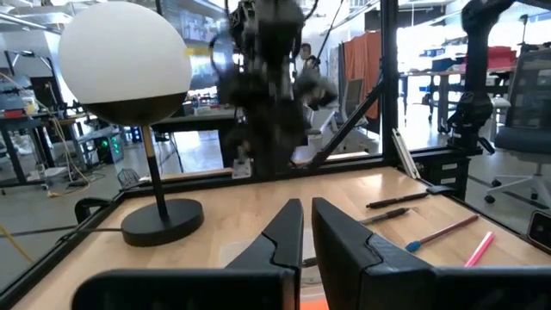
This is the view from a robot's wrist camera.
For the jaws to point directly at the pink pen located at (488, 238), the camera frame direction is down.
The pink pen located at (488, 238) lies ahead of the gripper tips, along the gripper axis, by 25 centimetres.
